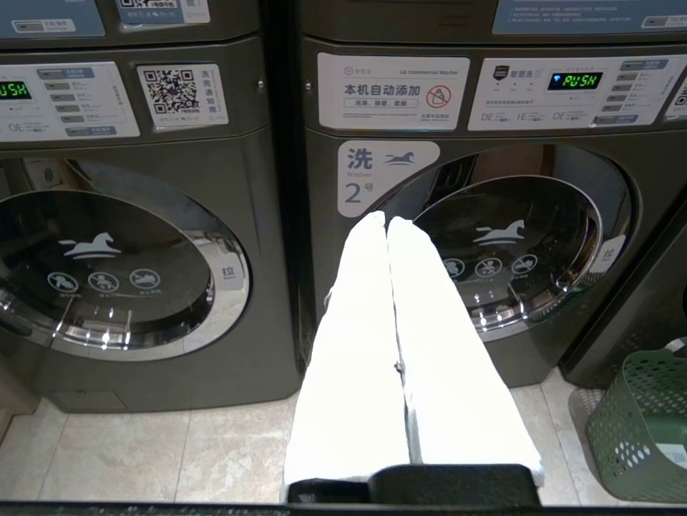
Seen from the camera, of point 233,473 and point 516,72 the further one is point 233,473.
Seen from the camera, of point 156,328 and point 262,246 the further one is point 156,328.
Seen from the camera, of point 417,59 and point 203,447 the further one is point 203,447.
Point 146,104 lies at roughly 24.3 in from the camera.
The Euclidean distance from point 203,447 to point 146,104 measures 36.8 in.
